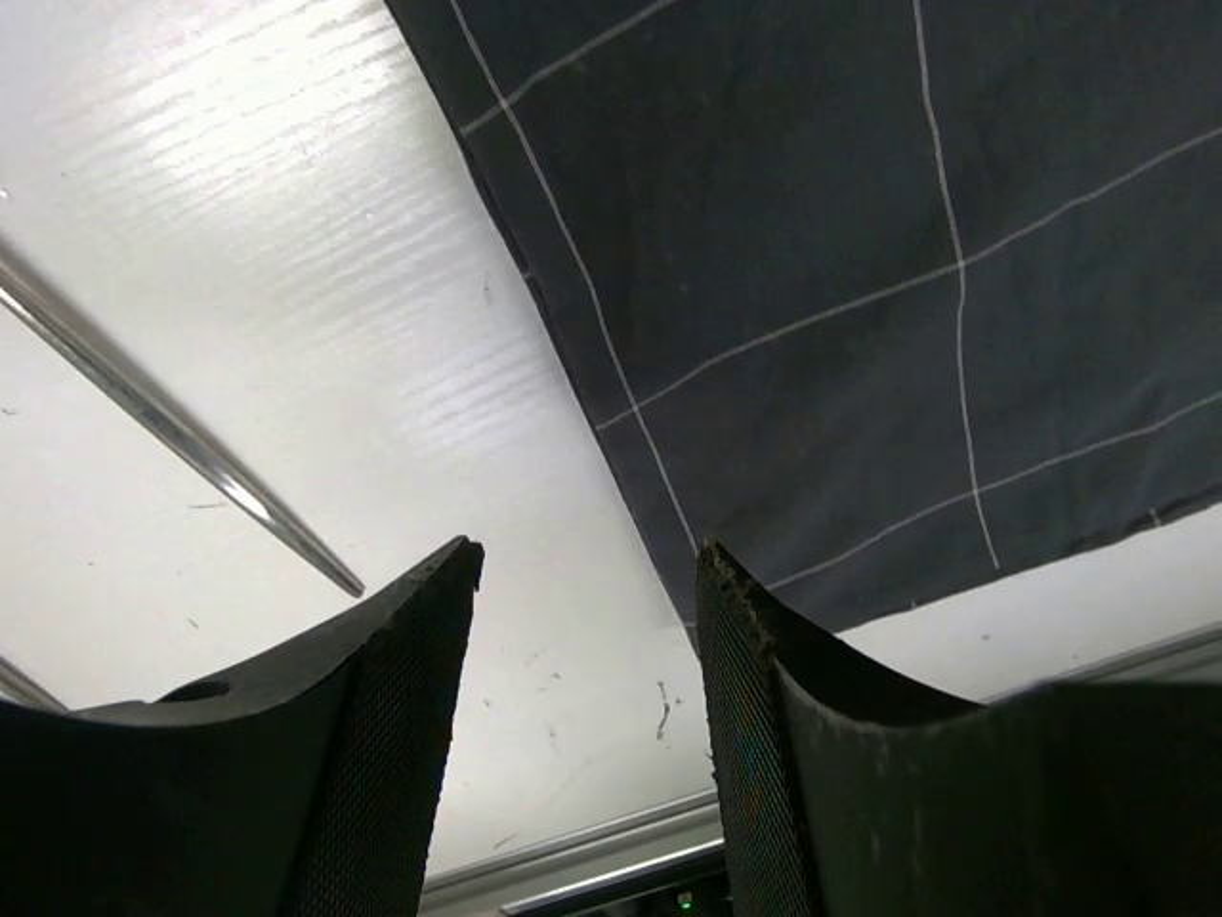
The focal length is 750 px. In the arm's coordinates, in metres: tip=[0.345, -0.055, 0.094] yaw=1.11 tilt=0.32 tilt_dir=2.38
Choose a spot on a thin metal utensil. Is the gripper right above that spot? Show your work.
Thin metal utensil: at (31, 300)
Going straight down, the gripper lands at: (565, 381)
Error right in the picture ≈ -0.138 m
Error up in the picture ≈ 0.025 m
Picture right, in the arm's axes = (cos(yaw), sin(yaw)) = (cos(1.11), sin(1.11)) = (0.445, 0.896)
Picture up, in the arm's axes = (-sin(yaw), cos(yaw)) = (-0.896, 0.445)
Move = error right × picture right + error up × picture up = -0.138 × (0.445, 0.896) + 0.025 × (-0.896, 0.445) = (-0.084, -0.113) m
New position = tip + move = (0.345, -0.055) + (-0.084, -0.113) = (0.261, -0.168) m
Length of the move = √((-0.084)² + (-0.113)²) = 0.141 m
Lined up (within 0.02 m)? 0.141 ≥ 0.02, so no
